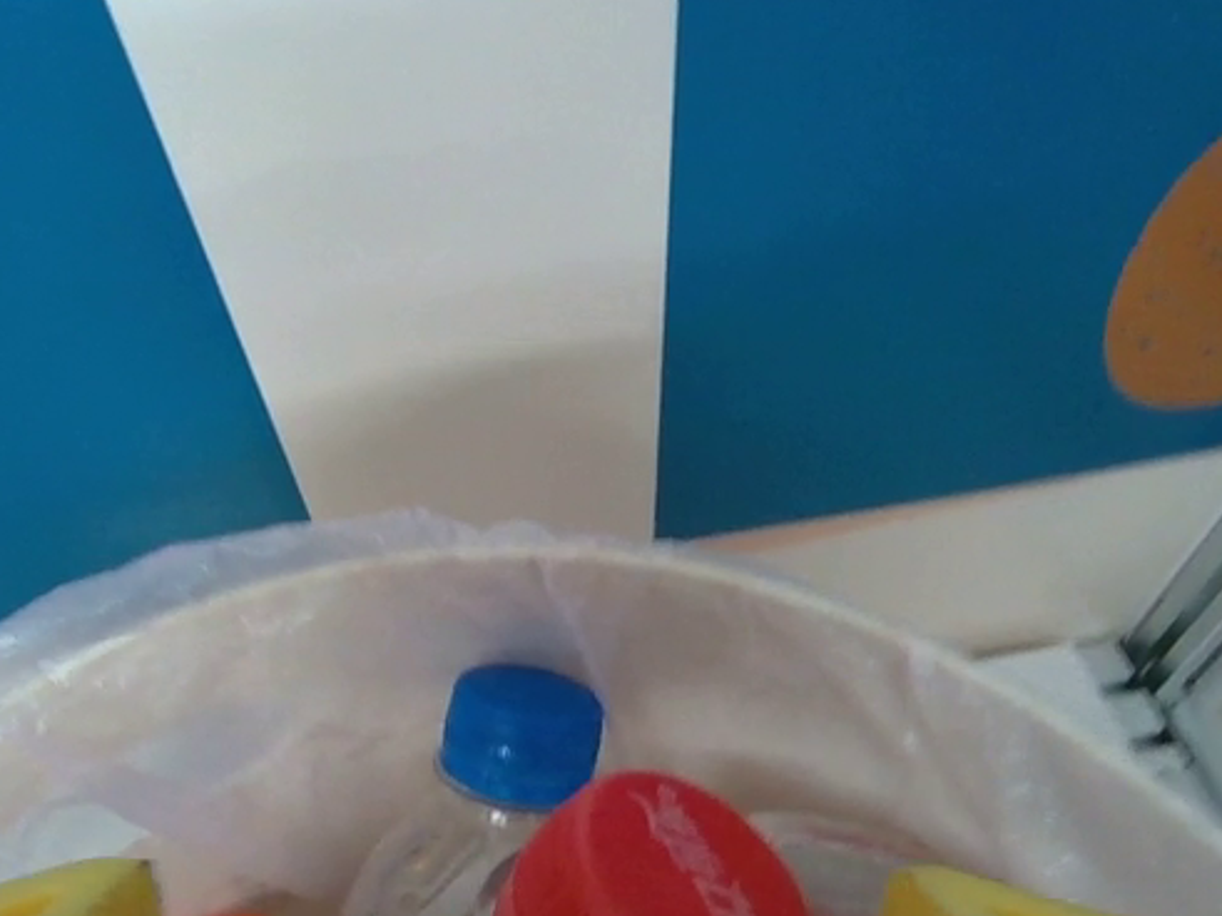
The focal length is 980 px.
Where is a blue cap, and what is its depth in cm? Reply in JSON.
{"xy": [523, 728], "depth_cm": 18.3}
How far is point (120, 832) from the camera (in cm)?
22.8
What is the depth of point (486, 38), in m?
0.22
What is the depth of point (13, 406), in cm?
28.7
